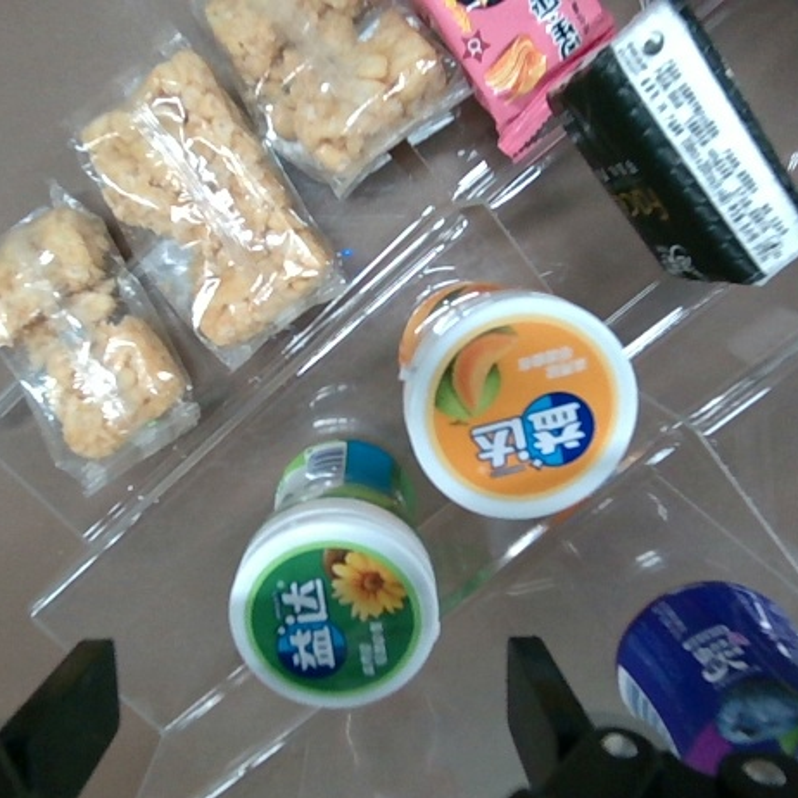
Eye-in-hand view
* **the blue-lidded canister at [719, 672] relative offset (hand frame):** 3.8 in right, 0.4 in down, 0.1 in forward.
